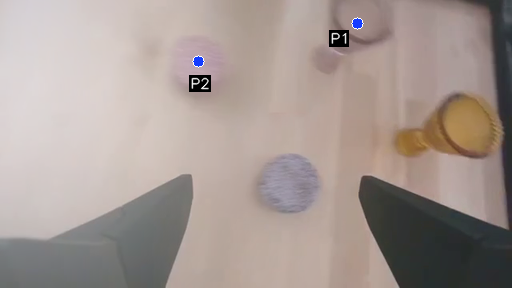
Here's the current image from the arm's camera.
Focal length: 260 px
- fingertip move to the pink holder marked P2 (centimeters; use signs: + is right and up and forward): (-7.2, 4.0, 20.0)
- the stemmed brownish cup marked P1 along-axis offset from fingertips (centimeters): 20.0
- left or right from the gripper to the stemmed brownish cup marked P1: right
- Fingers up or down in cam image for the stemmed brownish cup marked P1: up
